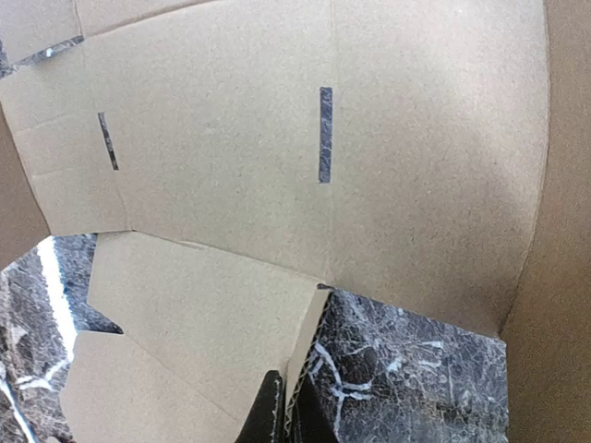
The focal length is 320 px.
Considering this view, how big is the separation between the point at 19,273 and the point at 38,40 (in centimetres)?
16.1

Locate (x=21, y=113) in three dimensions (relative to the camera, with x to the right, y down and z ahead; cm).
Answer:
(-14.5, -5.9, 12.4)

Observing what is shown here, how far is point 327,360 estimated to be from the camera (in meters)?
0.208

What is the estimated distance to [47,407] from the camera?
0.151 m

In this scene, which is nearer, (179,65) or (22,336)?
(179,65)

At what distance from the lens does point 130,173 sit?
0.139 meters

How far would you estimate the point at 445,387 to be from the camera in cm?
22.0

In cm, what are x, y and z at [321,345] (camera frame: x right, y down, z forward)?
(2.4, 8.7, 21.0)

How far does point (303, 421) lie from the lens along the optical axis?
64mm

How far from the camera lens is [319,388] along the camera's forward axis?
0.658ft

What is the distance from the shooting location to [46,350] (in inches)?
6.44

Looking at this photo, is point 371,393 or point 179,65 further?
point 371,393

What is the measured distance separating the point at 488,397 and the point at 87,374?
1.095ft

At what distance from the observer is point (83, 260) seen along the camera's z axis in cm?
18.9

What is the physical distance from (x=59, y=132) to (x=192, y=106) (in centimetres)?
8.4

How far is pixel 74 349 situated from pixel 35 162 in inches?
4.87
